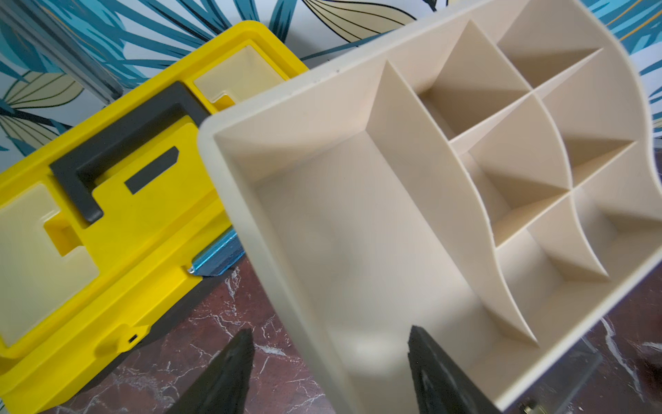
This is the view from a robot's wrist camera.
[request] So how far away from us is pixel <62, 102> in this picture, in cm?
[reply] Roughly 37.8cm from the viewpoint.
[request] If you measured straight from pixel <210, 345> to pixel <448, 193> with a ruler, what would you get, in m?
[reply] 0.356m
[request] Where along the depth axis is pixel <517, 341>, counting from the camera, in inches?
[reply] Roughly 5.6in from the viewpoint.
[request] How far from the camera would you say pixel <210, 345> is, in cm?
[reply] 32.3cm.
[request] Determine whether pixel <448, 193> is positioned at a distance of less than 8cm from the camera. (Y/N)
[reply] N
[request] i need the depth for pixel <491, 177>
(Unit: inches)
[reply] About 7.0in.
